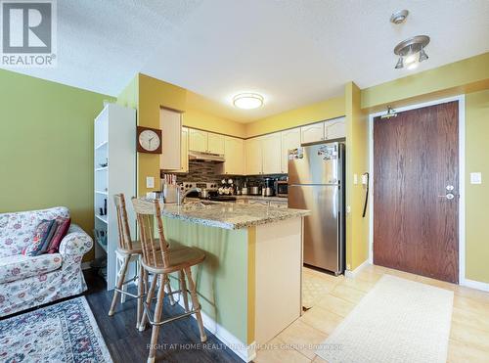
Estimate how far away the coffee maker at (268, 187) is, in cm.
429.7
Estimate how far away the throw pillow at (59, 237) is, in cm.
231.8
